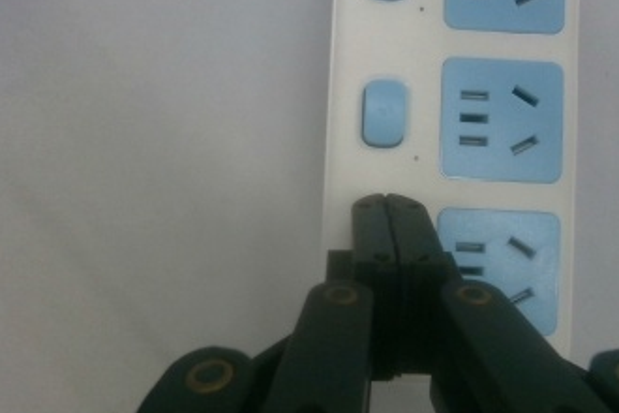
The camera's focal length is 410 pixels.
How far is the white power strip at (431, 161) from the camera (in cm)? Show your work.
Actual size: about 7.0 cm
Endpoints: (327, 158), (574, 166)
Apparent size = sqrt((574 - 327)^2 + (166 - 158)^2) = 247 px
Depth = focal length * actual size / apparent size = 410 * 7.0 / 247 = 11.6 cm
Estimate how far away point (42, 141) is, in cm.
14.1
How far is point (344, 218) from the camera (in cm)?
9.2
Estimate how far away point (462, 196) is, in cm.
11.4
